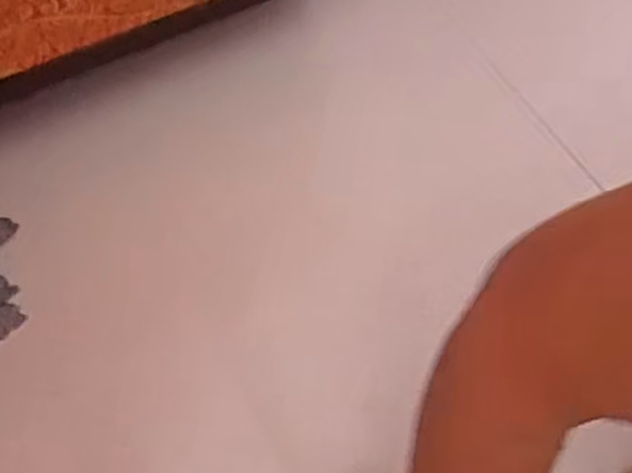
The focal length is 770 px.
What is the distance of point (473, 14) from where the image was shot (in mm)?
967

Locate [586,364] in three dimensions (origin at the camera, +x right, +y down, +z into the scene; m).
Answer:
(0.099, 0.047, 0.294)

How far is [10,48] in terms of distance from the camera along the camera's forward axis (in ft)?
1.87

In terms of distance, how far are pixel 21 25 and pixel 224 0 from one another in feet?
0.60

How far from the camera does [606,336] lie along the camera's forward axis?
0.28m

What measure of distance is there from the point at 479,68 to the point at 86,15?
1.902 ft

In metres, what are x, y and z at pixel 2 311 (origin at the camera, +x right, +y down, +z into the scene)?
(-0.258, 0.062, 0.619)

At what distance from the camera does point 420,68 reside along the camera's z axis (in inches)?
40.12

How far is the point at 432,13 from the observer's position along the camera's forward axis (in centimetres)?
95.2

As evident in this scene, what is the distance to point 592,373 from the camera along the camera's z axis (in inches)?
11.60

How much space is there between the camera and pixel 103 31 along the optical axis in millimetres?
612

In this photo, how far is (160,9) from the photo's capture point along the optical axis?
0.62m

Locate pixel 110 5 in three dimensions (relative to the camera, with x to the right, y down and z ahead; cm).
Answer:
(-16.2, -18.2, 59.6)

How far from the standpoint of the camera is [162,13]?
62.9cm
